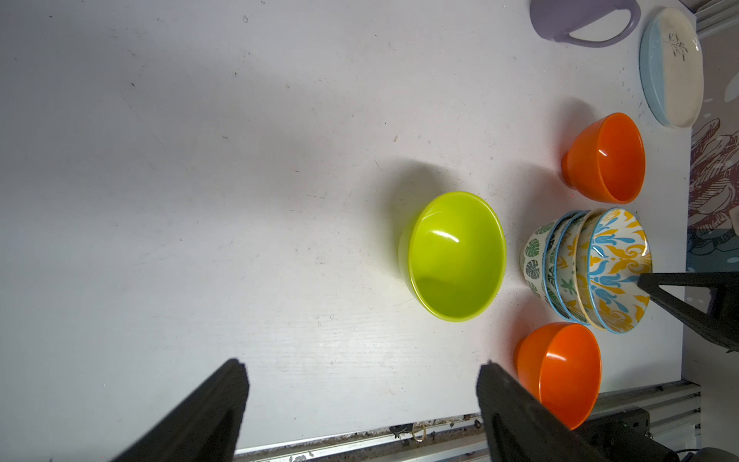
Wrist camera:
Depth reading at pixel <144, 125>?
Its depth is about 20.0 cm.
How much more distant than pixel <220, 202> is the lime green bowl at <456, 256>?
By about 6.3 cm.
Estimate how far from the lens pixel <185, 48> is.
It's 21.0 cm away.
